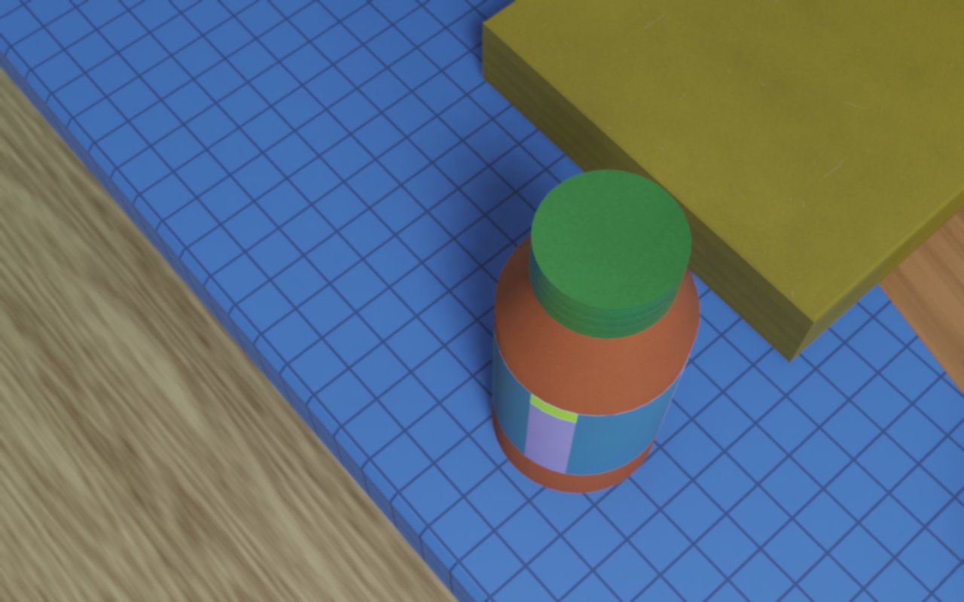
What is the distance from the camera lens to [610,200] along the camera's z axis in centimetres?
22.4

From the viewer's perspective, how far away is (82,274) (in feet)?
4.01

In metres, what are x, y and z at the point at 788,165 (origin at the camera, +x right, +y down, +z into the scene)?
(0.079, -0.035, 0.304)

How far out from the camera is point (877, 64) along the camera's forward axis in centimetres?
31.9

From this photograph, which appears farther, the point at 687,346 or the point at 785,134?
the point at 785,134

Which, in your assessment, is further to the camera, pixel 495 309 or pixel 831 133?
pixel 831 133

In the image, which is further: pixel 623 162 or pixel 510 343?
pixel 623 162

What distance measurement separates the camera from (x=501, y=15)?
0.33 m

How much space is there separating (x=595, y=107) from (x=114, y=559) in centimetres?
90.9

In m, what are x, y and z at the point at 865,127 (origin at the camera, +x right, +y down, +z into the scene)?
(0.101, -0.046, 0.310)

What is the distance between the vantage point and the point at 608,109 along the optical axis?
31.2cm

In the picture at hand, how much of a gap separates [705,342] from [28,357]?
3.313 feet

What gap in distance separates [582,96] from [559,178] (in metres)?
0.03

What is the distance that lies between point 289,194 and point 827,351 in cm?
15.3

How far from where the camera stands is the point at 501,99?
346 millimetres

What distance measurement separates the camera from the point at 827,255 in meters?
0.29

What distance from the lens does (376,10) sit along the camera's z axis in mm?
361
